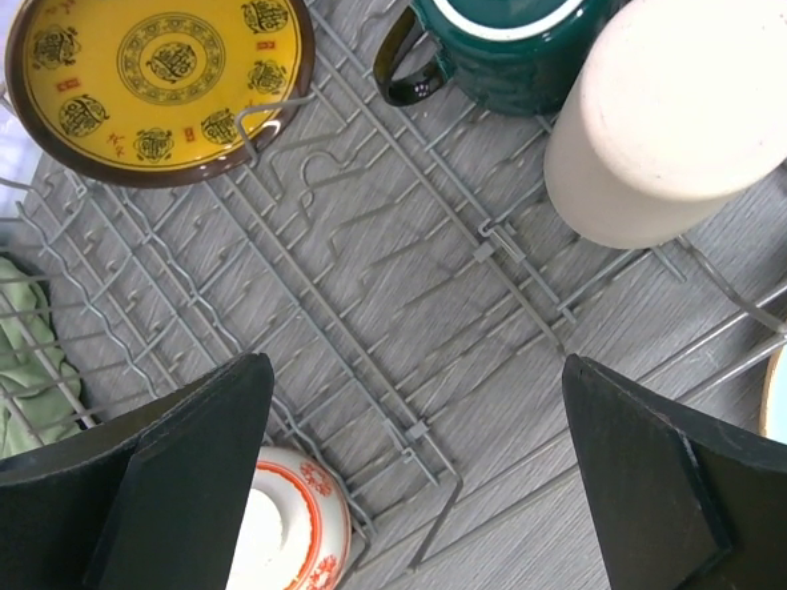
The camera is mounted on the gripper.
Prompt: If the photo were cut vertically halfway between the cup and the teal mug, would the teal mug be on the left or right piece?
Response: left

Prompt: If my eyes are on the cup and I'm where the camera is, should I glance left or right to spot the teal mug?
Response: left

